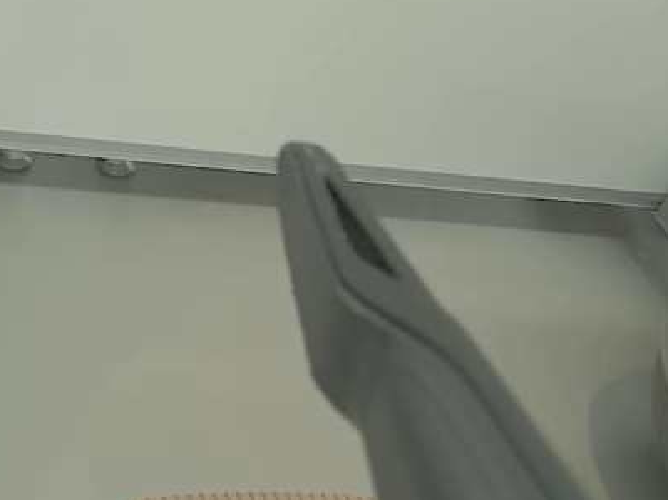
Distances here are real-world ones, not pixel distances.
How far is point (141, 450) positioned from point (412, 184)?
0.383 meters

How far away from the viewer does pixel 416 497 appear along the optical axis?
7.6cm

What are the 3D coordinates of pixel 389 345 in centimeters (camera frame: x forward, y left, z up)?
(8.3, -0.5, -0.9)

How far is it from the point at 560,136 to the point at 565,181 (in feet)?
0.213

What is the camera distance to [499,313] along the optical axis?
84.8 centimetres

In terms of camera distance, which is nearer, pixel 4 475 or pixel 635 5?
pixel 4 475

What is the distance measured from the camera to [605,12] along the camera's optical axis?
752 millimetres

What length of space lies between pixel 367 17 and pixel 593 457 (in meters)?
0.398

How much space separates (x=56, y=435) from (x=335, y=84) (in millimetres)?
376

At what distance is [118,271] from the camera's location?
718mm

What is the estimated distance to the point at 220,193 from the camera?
83.4 cm

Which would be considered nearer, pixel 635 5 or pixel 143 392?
pixel 143 392

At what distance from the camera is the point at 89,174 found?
0.792 m

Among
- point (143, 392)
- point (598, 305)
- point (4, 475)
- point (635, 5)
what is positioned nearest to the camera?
point (4, 475)

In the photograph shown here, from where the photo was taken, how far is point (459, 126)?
80.3cm

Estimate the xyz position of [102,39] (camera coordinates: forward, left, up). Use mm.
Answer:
(632, 181, 171)

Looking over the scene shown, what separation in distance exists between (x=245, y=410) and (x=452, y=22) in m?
0.362

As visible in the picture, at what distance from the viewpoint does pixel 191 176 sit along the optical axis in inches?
33.00

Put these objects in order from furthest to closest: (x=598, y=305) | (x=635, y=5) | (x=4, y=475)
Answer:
(x=598, y=305) → (x=635, y=5) → (x=4, y=475)

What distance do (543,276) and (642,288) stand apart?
0.349 ft

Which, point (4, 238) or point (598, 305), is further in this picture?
point (598, 305)

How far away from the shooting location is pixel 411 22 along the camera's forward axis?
2.312ft

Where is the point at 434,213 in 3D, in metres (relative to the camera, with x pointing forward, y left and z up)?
(0.922, -0.102, 0.042)
